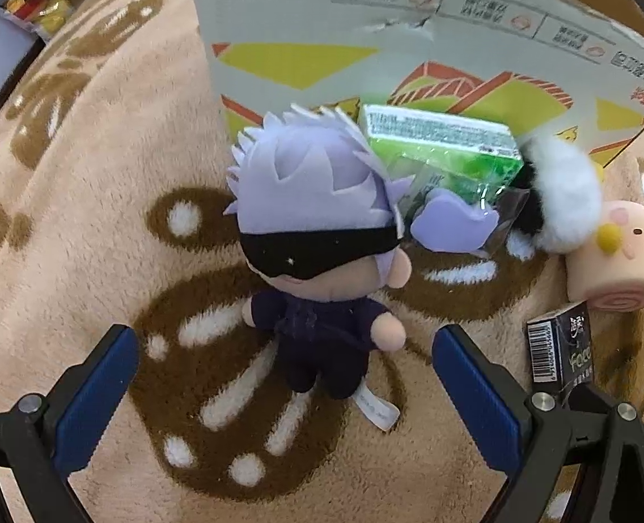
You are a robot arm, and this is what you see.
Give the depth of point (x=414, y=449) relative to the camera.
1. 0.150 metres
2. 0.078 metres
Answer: 1
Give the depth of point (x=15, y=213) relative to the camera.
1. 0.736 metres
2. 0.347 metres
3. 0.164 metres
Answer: 3
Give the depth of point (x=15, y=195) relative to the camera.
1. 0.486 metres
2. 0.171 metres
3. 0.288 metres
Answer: 2
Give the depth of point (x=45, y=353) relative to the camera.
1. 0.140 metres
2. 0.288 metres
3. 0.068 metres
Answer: 1
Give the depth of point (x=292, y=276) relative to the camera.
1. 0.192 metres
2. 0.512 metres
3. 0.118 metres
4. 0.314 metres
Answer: 3
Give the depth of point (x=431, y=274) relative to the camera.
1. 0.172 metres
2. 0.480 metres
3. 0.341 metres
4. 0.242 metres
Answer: 1
